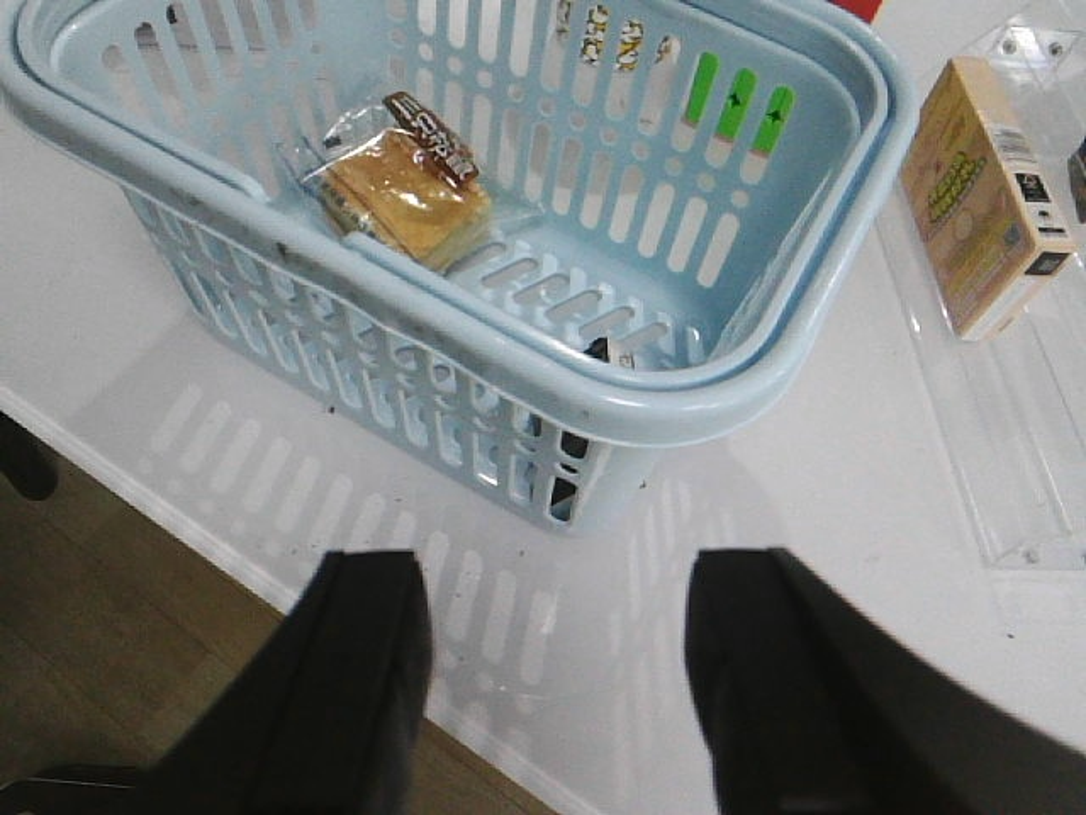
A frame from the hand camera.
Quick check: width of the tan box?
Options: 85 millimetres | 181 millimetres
85 millimetres
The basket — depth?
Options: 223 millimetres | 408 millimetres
408 millimetres
